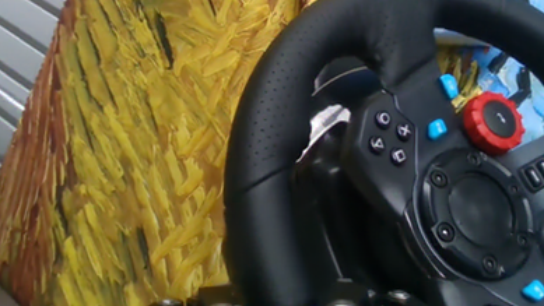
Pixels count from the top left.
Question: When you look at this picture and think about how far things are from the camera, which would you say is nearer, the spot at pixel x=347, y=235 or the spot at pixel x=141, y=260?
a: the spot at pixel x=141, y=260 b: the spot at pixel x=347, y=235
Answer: b: the spot at pixel x=347, y=235

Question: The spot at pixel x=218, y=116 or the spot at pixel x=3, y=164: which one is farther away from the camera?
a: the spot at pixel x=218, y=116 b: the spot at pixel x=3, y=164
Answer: b: the spot at pixel x=3, y=164

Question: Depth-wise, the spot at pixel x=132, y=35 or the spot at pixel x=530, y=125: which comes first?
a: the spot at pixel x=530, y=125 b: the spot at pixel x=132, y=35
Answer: a: the spot at pixel x=530, y=125

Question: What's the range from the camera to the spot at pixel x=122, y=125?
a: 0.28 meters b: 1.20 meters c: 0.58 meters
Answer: c: 0.58 meters

